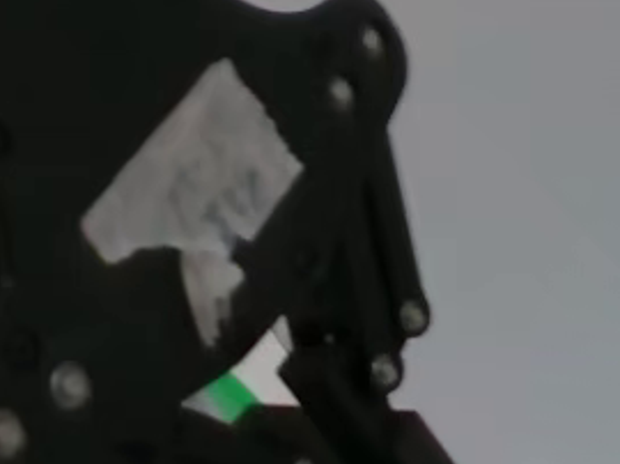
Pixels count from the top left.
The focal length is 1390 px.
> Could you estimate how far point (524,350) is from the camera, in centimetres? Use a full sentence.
Point (524,350) has a depth from the camera of 49.8 cm.
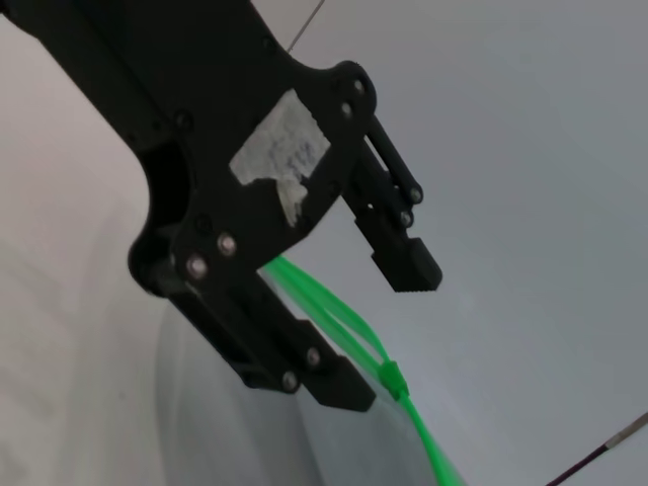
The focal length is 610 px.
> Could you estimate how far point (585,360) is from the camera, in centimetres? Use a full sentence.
Point (585,360) has a depth from the camera of 39.7 cm.
